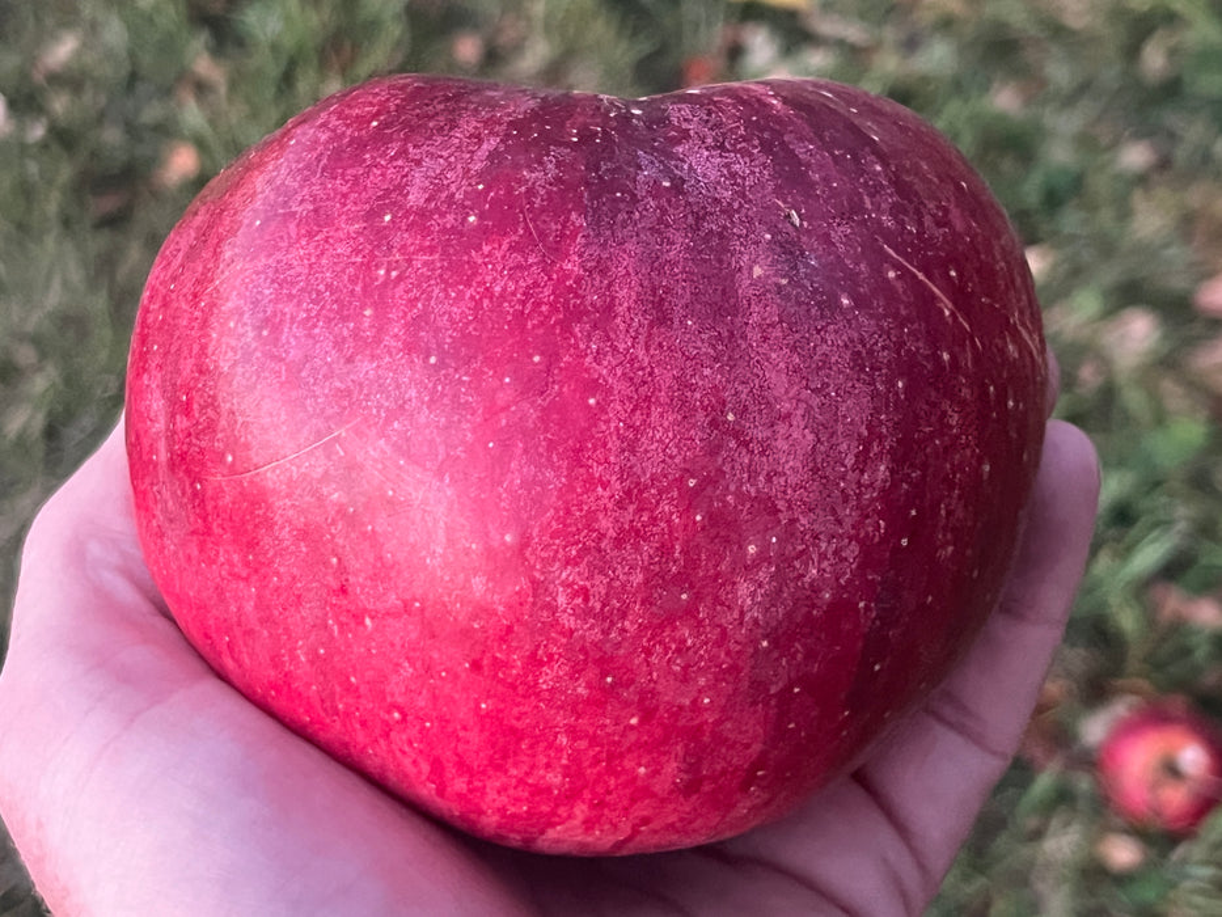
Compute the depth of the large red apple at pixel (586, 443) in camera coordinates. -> Approx. 18.5cm.
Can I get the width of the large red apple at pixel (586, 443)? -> Approx. 10.3cm.
